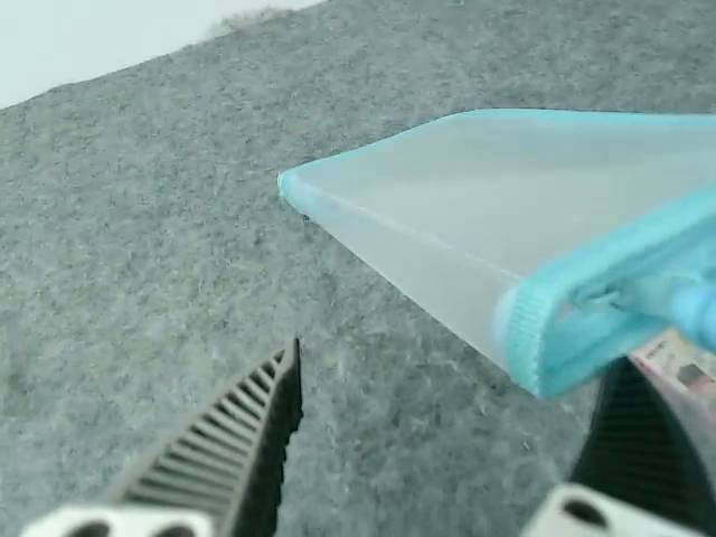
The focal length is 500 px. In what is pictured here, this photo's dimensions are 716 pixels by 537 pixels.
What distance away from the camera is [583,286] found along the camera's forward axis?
102mm

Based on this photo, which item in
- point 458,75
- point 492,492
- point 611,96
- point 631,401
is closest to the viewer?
point 631,401

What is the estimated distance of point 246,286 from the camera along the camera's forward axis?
0.914ft

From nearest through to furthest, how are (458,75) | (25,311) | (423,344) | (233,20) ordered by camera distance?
(423,344)
(25,311)
(458,75)
(233,20)

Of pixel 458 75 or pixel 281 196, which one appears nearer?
pixel 281 196

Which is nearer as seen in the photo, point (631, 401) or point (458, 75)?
point (631, 401)

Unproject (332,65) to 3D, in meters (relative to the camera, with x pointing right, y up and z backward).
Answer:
(-0.017, 0.156, -0.388)

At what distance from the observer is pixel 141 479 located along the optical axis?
8.1cm

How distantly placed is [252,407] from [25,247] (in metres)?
0.295

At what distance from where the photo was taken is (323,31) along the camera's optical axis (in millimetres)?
416

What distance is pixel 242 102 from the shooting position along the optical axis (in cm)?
37.7

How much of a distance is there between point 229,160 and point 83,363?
0.510 ft

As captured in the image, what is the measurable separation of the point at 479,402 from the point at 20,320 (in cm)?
25.5

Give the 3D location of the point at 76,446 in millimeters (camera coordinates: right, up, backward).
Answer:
(-132, -84, -239)

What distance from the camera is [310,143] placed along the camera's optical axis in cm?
34.0

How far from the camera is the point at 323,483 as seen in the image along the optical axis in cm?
21.4

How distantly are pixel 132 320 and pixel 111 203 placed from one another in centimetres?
10.0

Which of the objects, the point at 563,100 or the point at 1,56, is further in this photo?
the point at 1,56

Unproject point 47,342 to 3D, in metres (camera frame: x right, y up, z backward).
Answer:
(-0.168, -0.040, -0.277)

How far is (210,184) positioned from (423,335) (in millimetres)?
177

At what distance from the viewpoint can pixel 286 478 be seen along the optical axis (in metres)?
0.218

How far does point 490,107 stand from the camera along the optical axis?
0.335 m

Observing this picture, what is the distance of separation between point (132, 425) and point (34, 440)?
1.97 inches
